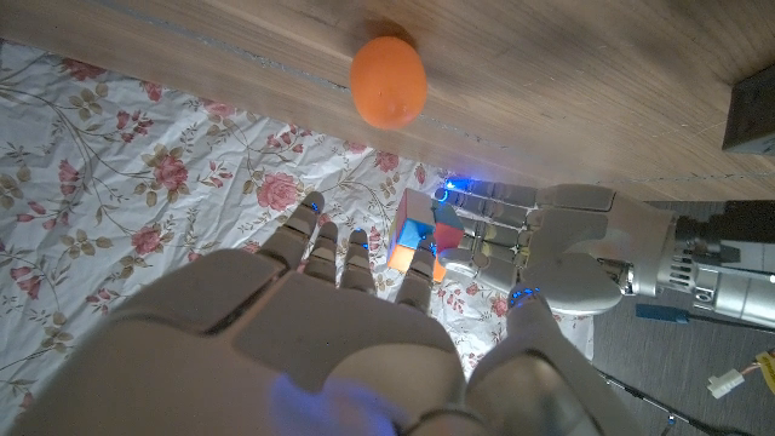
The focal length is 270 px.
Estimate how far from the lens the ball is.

23.6 cm.

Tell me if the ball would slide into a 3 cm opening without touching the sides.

No.

